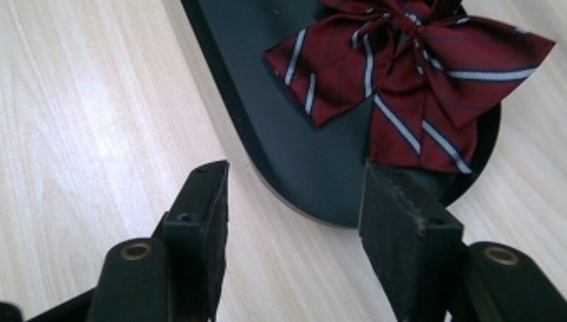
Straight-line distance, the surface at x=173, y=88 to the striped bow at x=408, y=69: 0.151m.
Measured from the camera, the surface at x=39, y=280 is 0.215m away.
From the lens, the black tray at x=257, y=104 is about 0.242m away.
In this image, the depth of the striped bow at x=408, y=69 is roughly 0.226m.
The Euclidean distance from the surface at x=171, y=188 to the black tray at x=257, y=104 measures 0.078m.
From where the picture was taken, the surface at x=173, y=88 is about 0.244m away.
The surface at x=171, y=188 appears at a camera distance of 0.230m.
